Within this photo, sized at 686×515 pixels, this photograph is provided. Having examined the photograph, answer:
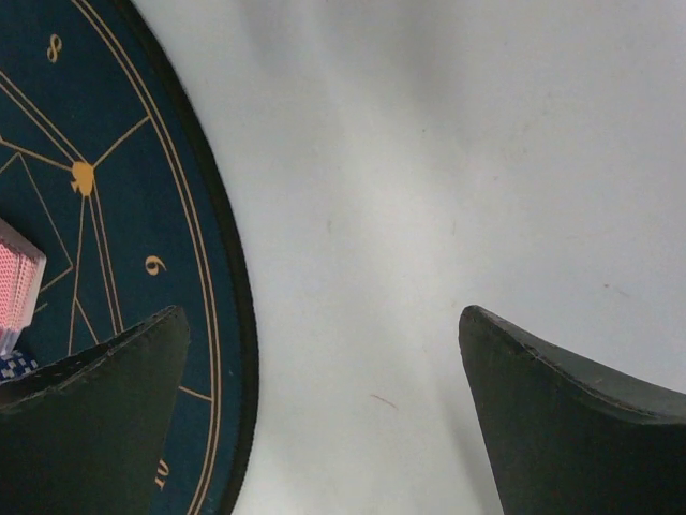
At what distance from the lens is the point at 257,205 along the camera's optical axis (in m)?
0.244

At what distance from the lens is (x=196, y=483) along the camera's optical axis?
29.3cm

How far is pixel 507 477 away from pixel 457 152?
0.441ft

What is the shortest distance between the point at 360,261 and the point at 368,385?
0.214 ft

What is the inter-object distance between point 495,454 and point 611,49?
152 mm

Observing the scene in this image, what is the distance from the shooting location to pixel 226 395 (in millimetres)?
268

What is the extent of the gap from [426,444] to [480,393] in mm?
117

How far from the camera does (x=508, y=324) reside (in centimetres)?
12.1

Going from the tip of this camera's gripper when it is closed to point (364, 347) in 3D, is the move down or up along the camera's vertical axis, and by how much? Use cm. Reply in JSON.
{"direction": "down", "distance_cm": 2.7}

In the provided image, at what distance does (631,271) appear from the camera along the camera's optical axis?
186mm

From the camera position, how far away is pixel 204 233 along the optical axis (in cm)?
25.3

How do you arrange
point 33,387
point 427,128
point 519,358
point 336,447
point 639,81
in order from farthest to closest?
point 336,447 → point 427,128 → point 639,81 → point 519,358 → point 33,387

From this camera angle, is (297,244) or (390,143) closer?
(390,143)

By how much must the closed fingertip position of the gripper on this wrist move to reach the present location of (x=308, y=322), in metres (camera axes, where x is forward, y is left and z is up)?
(0.096, 0.012, -0.016)

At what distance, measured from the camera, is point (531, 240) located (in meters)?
0.197

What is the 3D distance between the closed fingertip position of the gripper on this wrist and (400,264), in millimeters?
81

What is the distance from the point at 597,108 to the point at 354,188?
10.4cm

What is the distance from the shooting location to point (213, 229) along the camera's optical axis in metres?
0.251

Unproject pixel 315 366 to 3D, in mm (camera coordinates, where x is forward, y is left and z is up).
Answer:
(248, 15, -59)

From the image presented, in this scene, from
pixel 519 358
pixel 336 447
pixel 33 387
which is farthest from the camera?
pixel 336 447

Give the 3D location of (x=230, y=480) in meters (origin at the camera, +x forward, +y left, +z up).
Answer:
(0.281, 0.069, -0.137)

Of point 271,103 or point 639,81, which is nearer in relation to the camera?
point 639,81

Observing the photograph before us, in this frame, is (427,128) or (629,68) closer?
(629,68)

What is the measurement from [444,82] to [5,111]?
11.51 inches

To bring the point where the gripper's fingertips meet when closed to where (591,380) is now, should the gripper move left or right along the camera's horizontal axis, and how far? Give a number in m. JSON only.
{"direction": "right", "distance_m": 0.053}

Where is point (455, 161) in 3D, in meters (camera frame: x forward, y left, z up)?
(0.203, -0.048, 0.042)

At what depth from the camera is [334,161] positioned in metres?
0.224
